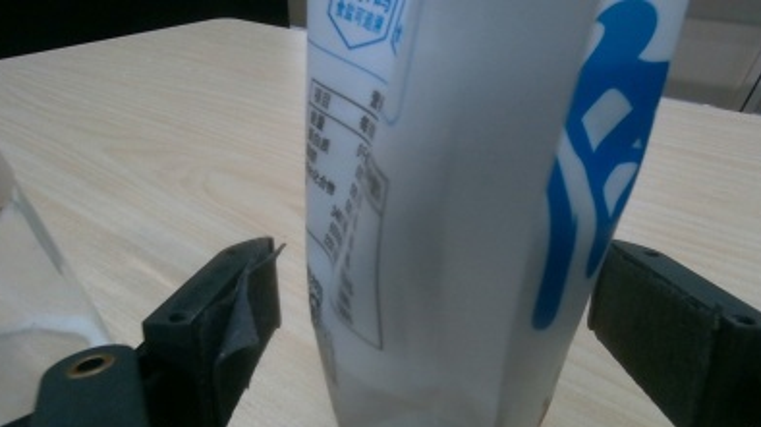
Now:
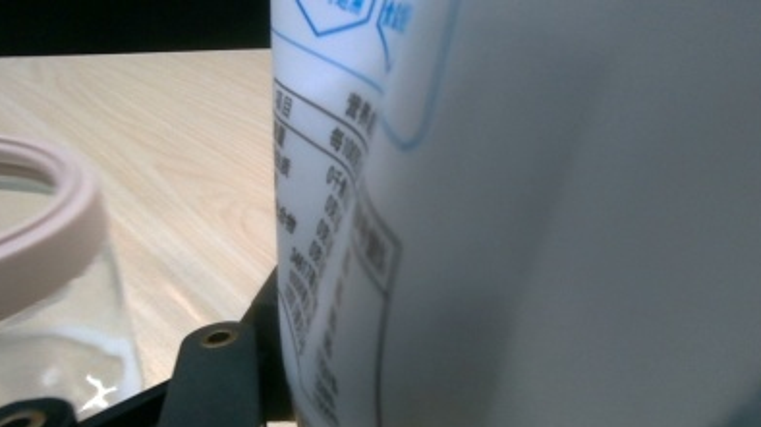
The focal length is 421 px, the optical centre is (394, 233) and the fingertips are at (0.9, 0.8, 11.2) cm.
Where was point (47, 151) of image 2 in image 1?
out of view
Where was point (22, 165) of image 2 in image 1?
out of view
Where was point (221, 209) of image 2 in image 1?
[180, 178]
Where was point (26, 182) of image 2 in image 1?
out of view
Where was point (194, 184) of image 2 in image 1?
[148, 160]
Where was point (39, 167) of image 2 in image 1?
out of view
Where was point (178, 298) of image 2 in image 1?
[146, 270]
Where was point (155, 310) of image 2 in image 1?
[122, 285]
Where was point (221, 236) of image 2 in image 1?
[183, 203]
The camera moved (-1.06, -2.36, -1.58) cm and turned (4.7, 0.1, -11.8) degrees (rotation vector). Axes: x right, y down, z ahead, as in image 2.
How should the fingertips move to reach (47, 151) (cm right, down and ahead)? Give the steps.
Same point in image 1: out of view, so can't triangulate
Depth by eye ≈ 12.3 cm
Right of the camera ≈ -10.3 cm
Down from the camera ≈ -2.4 cm
From the fingertips = (right, down, depth) − fingertips = (-10.3, -2.4, 12.3) − (0.9, 0.8, 11.2) = (-11.2, -3.2, 1.1) cm
Between the fingers? no
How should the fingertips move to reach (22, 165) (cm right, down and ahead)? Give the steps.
Same point in image 1: out of view, so can't triangulate
Depth by eye ≈ 12.2 cm
Right of the camera = (x − centre x) × depth ÷ focal length = (22 − 394) × 12.2 ÷ 421 = -10.8 cm
Down from the camera = (y − centre y) × depth ÷ focal length = (165 − 233) × 12.2 ÷ 421 = -2.0 cm
From the fingertips = (right, down, depth) − fingertips = (-10.8, -2.0, 12.2) − (0.9, 0.8, 11.2) = (-11.7, -2.8, 1.0) cm
Between the fingers? no
